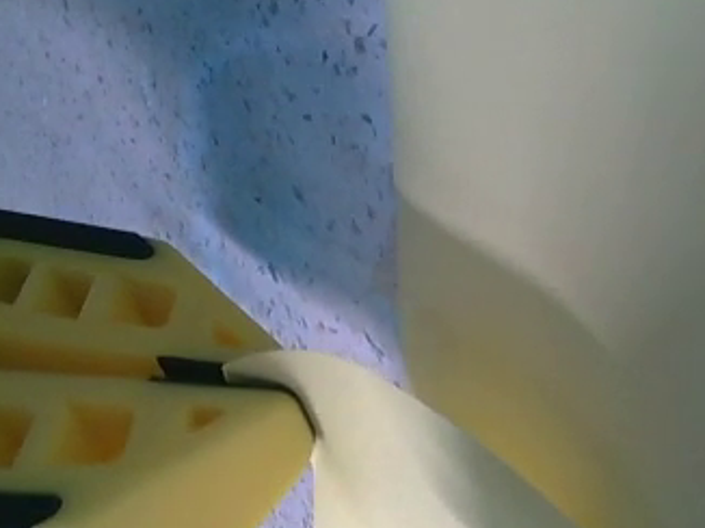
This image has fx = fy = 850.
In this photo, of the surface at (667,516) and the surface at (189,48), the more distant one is the surface at (189,48).
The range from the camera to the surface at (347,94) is 144 millimeters.
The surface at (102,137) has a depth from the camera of 278 millimeters.
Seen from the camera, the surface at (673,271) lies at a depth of 93 millimeters.
